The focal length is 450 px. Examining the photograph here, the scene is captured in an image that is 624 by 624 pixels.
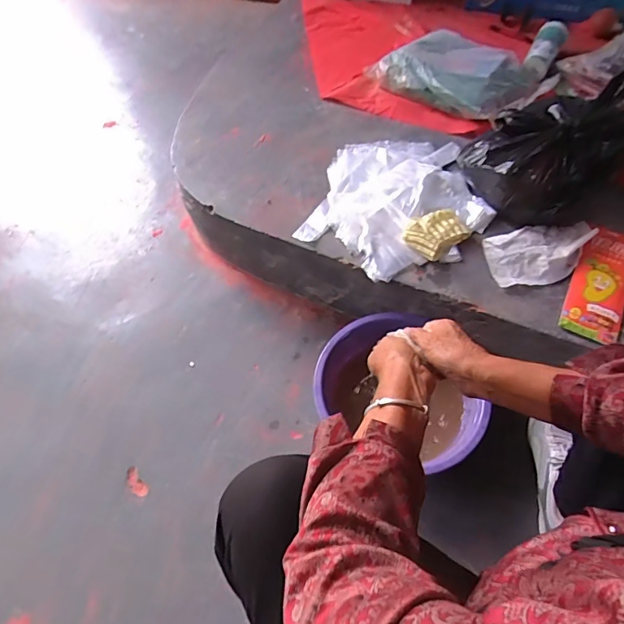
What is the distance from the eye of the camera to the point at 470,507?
74.4cm

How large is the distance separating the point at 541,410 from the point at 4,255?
1206 mm

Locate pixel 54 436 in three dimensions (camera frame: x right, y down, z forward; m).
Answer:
(-0.486, 0.235, 0.847)

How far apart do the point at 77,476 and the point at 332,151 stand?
0.81 meters

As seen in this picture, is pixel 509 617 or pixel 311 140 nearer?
pixel 509 617

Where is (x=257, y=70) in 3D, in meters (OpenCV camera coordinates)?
(-0.132, -0.592, 1.102)

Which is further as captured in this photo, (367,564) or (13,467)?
(13,467)

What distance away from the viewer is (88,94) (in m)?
1.47

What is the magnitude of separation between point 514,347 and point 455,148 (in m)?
0.47

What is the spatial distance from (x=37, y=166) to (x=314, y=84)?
0.81 m

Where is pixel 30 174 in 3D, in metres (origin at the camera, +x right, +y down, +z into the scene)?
(-0.782, -0.382, 1.249)

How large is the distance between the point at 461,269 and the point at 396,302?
13.1 centimetres

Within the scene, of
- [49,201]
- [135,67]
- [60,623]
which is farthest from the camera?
[135,67]

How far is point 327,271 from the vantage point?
87.2 centimetres

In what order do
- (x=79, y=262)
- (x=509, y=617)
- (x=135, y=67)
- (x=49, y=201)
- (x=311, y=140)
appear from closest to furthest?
(x=509, y=617) < (x=311, y=140) < (x=79, y=262) < (x=49, y=201) < (x=135, y=67)

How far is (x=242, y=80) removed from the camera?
1115 mm

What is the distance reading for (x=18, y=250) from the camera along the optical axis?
1111 mm

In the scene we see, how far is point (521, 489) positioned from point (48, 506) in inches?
31.95

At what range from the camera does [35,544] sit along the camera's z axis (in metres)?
0.74

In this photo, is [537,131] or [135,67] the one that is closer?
[537,131]

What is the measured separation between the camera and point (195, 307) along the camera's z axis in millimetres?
980

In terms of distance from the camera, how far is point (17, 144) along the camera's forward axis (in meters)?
1.36

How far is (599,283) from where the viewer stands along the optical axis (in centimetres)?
79.6
